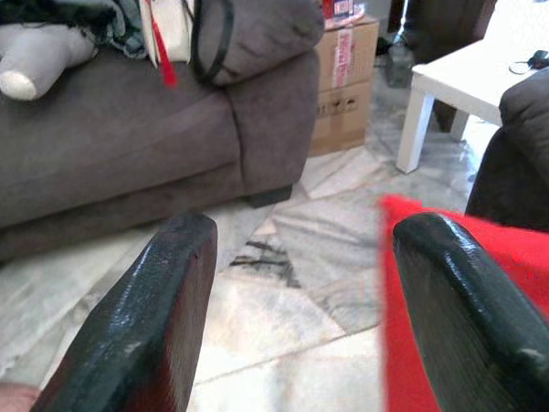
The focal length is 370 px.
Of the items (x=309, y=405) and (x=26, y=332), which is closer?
(x=309, y=405)

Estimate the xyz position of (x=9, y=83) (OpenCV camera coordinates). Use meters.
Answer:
(-0.471, -0.218, 0.662)

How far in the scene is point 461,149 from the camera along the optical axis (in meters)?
1.23

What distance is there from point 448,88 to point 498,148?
376 mm

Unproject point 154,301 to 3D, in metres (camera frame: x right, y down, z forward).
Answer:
(-0.019, 0.016, 0.061)

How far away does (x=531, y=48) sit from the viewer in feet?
3.26

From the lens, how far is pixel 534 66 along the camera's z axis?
2.999 feet

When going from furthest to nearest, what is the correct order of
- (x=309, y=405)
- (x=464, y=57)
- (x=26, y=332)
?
(x=464, y=57), (x=26, y=332), (x=309, y=405)

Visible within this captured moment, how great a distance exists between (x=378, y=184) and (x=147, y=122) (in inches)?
27.21

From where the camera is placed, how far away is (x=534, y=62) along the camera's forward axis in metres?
0.91

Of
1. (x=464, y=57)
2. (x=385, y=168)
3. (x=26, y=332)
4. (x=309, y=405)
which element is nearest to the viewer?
(x=309, y=405)

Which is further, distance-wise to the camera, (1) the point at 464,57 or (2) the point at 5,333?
(1) the point at 464,57

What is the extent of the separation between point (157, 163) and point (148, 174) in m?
0.04

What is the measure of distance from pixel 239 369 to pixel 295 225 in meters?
0.41

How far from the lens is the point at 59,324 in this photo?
866mm

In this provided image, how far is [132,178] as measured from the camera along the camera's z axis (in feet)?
2.72

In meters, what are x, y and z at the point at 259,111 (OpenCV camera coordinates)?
(-0.034, -0.216, 0.857)

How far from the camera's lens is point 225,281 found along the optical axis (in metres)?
0.93

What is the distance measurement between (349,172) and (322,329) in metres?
0.53

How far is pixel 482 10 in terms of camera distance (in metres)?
1.01

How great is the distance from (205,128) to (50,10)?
0.40m

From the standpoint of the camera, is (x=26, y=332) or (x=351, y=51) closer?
(x=26, y=332)

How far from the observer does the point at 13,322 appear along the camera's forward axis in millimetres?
876
